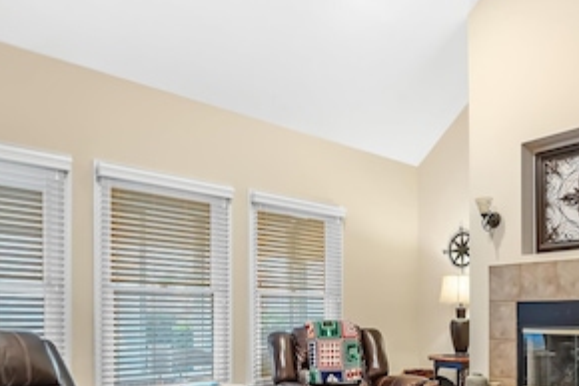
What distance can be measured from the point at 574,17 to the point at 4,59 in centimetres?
381

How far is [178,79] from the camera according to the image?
4591 millimetres

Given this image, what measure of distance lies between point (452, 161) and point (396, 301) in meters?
1.56

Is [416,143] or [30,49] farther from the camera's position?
[416,143]

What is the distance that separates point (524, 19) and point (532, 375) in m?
2.79

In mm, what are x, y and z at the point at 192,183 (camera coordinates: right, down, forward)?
(-688, -47, 4633)

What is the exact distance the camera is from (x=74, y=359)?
4.02 meters

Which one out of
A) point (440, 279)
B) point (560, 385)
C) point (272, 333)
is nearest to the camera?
point (560, 385)

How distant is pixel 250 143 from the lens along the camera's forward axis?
4999 mm

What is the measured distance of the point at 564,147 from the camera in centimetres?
400

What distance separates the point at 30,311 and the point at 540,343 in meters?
3.50

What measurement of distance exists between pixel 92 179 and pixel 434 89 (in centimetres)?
302

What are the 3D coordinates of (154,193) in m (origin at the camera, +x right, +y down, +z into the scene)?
(-0.94, 0.03, 4.51)

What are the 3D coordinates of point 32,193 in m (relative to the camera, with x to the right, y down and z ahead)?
(-1.58, 0.04, 4.11)

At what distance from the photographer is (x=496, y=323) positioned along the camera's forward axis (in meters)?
4.16

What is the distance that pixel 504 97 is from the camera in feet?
14.5

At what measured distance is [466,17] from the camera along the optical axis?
484 cm

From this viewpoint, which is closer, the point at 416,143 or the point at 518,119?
the point at 518,119

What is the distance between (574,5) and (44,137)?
3768 millimetres

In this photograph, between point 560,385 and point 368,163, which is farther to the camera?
point 368,163

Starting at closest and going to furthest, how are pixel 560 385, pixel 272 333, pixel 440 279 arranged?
pixel 560 385, pixel 272 333, pixel 440 279

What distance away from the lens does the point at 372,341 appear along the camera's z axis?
4731mm

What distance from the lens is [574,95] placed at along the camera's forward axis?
3.92 metres
